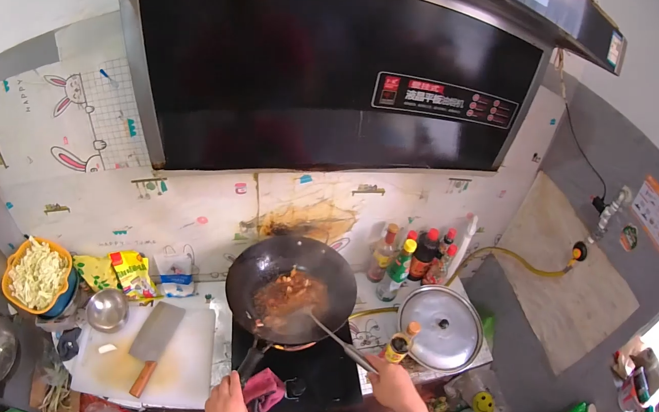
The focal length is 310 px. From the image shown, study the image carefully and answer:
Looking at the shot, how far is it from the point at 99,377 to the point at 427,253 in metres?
1.110

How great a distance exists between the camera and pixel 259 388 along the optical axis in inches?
24.13

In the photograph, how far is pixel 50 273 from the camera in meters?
0.622

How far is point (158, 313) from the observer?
814mm

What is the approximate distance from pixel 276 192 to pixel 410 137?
3.459 ft

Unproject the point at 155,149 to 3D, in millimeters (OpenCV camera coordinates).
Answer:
(-342, -122, 553)

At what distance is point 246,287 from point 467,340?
0.655 metres

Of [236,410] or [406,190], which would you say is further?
[406,190]

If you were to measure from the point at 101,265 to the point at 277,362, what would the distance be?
29.47 inches

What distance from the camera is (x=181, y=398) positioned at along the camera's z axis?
24.76 inches

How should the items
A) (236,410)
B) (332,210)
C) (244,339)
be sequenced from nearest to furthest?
(236,410)
(244,339)
(332,210)

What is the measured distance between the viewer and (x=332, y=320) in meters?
0.678

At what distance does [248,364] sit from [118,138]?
0.566 m

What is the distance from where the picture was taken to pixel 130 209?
0.707 m

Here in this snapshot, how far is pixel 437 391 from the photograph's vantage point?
3.850 feet

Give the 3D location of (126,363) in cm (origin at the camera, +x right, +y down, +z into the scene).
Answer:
(-56.5, 44.5, 66.9)

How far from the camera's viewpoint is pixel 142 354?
68.9 cm

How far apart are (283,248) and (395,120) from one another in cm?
113.6

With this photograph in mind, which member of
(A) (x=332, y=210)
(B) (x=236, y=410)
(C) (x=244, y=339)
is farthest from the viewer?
(A) (x=332, y=210)

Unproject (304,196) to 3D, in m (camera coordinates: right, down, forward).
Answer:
(-0.065, -0.024, 0.825)

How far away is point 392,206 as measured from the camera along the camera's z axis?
3.011 feet

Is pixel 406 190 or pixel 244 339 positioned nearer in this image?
pixel 244 339
